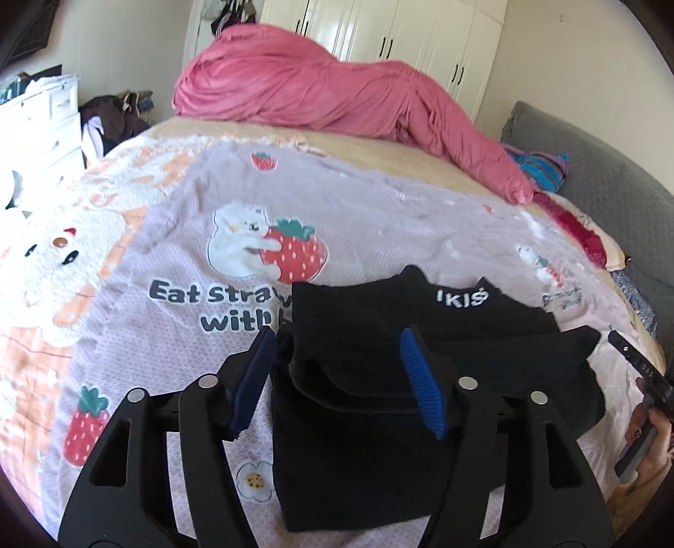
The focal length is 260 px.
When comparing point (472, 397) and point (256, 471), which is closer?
point (472, 397)

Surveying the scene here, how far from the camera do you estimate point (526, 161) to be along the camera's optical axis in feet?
3.942

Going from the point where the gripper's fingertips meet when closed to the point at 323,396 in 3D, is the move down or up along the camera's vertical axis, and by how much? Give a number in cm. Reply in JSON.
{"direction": "down", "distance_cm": 5.5}

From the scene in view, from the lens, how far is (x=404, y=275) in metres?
0.306

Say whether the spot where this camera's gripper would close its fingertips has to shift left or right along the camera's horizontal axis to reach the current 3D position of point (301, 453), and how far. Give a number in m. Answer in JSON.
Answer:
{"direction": "left", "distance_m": 0.023}

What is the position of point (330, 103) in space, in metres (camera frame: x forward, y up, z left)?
(0.839, 0.622, 0.023)

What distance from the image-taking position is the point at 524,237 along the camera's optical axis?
0.551 m

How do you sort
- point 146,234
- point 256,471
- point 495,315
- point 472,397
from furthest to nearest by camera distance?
point 495,315 > point 146,234 > point 256,471 > point 472,397

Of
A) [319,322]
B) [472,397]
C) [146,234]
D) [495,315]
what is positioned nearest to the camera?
[472,397]

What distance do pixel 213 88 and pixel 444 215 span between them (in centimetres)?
100.3

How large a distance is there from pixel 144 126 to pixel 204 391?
6.326 feet

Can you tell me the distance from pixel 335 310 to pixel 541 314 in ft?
1.123

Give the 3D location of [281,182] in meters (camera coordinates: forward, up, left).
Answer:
(0.440, 0.154, 0.098)

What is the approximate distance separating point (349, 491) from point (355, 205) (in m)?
0.401

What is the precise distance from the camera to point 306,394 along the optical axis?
163mm

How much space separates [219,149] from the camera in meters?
0.486

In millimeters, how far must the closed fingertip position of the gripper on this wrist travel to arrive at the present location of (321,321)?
90

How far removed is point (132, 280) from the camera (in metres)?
0.210

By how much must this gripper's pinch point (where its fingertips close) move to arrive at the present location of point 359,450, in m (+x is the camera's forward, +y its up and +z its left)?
(0.020, -0.094, -0.016)

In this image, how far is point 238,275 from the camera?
0.845ft

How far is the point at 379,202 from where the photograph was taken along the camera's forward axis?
46.2cm

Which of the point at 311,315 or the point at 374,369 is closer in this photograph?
the point at 374,369

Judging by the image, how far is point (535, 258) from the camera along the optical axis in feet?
1.591

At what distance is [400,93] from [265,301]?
42.12 inches

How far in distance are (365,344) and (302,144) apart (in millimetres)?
628

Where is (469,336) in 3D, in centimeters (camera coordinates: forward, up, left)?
(26.6, -7.8, -15.4)
